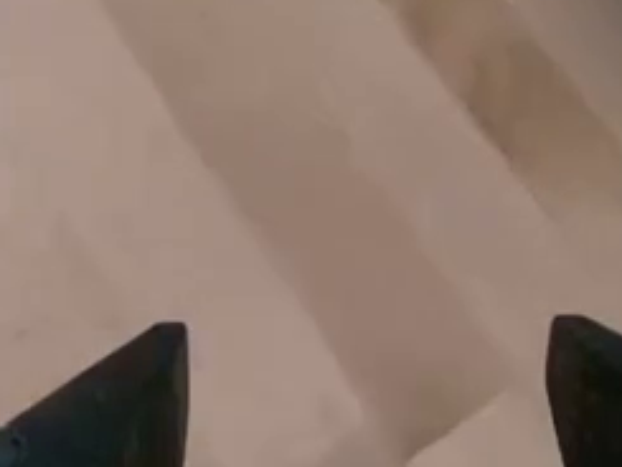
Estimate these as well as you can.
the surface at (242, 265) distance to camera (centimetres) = 24.8
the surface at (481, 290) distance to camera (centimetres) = 26.5
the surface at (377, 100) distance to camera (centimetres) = 28.6
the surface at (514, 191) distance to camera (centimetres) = 28.4
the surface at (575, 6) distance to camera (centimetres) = 32.8
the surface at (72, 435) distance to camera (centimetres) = 7.2
